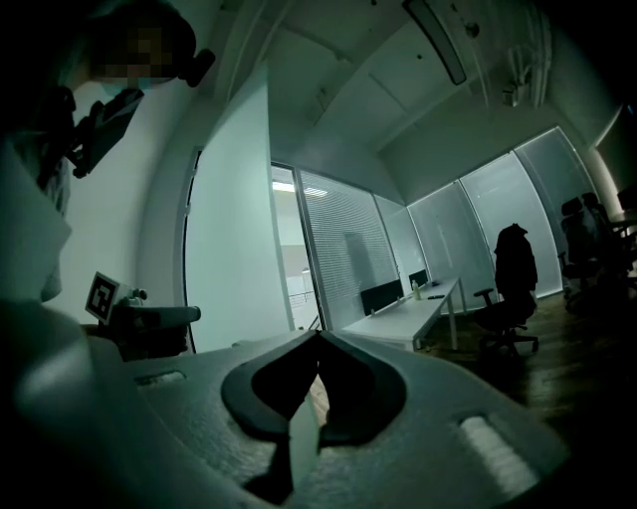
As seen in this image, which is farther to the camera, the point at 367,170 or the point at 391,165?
the point at 391,165

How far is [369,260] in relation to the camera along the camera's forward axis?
1584 mm

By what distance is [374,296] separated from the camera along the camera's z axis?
55.32 inches

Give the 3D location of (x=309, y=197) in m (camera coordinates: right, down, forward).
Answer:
(-0.115, -0.543, 1.367)

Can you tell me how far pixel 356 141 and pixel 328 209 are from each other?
2062 mm

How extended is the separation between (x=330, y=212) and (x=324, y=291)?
78.6 cm

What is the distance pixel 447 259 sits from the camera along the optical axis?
7.125ft

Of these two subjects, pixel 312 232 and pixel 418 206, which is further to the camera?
pixel 418 206

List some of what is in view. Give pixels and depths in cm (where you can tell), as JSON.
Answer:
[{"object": "chair", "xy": [513, 289]}, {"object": "desk", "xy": [408, 313], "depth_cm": 107.0}]

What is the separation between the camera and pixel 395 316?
3.615 ft

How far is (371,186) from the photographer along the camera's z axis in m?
2.118

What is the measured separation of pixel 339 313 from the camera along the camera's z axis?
1.183 meters

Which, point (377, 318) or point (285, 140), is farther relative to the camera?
point (285, 140)

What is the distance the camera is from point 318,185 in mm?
1494

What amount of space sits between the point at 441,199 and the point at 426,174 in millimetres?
546

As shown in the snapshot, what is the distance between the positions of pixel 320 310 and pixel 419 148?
333.9 cm

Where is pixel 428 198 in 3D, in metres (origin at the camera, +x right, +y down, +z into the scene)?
(2.015, -1.052, 2.357)

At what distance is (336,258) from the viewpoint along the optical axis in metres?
1.339
